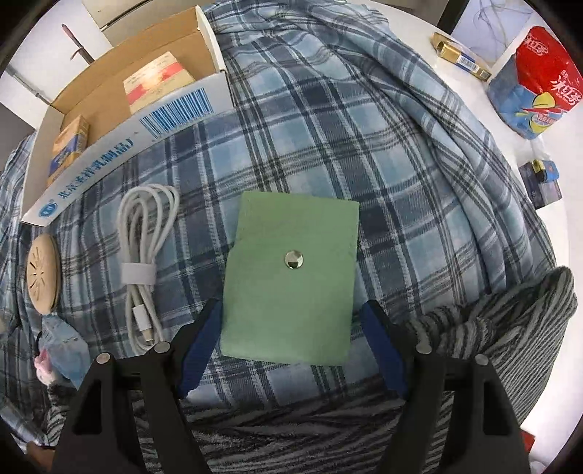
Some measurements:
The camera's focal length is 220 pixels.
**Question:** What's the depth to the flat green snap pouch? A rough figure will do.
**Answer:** The depth is 12 cm.

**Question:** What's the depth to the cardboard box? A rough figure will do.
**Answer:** The depth is 11 cm.

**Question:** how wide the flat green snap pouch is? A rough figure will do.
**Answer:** 7 cm wide.

